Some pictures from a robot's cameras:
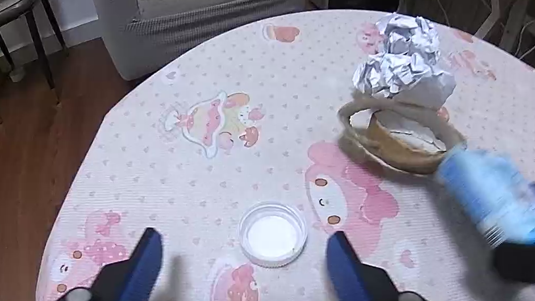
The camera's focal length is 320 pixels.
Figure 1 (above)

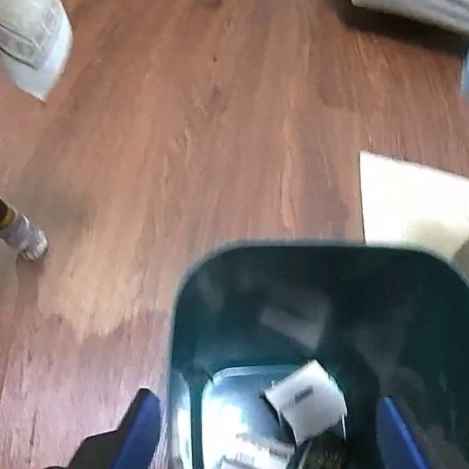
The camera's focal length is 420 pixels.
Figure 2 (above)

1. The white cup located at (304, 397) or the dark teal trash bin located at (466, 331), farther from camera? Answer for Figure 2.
white cup
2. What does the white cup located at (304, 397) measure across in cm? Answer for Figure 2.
8.1
